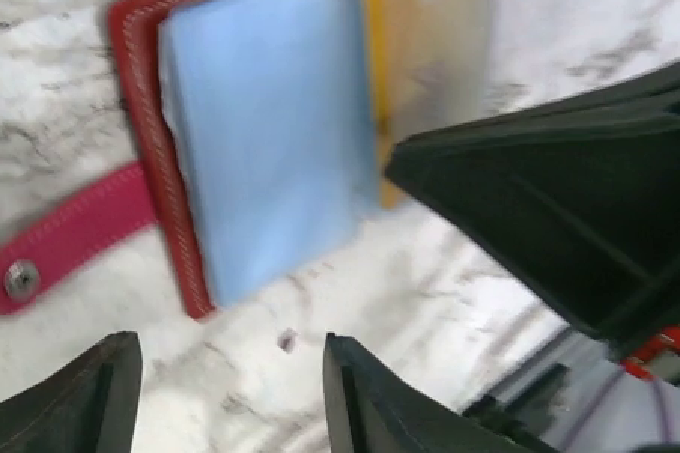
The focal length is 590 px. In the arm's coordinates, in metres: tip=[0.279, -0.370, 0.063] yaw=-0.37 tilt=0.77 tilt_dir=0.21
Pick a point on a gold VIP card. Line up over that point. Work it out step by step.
Gold VIP card: pixel (428, 2)
Spot straight below the gripper: (133, 276)
Error right in the image ≈ 0.105 m
Error up in the image ≈ 0.076 m
Image right, in the arm's axes = (cos(yaw), sin(yaw)) = (cos(-0.37), sin(-0.37)) = (0.932, -0.362)
Image up, in the arm's axes = (-sin(yaw), cos(yaw)) = (0.362, 0.932)
Move = error right * image right + error up * image up = 0.105 * (0.932, -0.362) + 0.076 * (0.362, 0.932) = (0.125, 0.033) m
Goal = tip + move = (0.279, -0.370) + (0.125, 0.033) = (0.404, -0.337) m
Distance to move = sqrt(0.125^2 + 0.033^2) = 0.129 m
Already lined up (within 0.02 m)? 0.129 >= 0.02, so no
